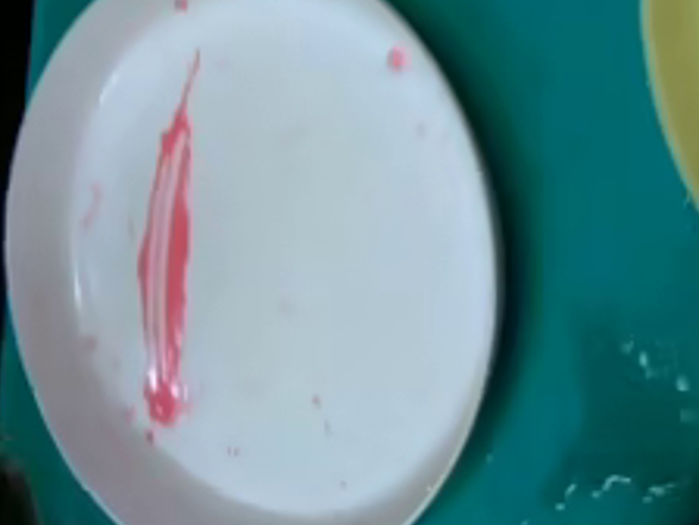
The spot at pixel (20, 448) is further than the spot at pixel (553, 404) by how much?
126 millimetres

How far from the camera would you say the spot at pixel (82, 392) is?
367 millimetres

So how far away from us is the spot at pixel (101, 335) in this picture?
369 millimetres

the depth at the spot at pixel (104, 167)?
361 millimetres

The spot at pixel (7, 251) — depth?
370 millimetres

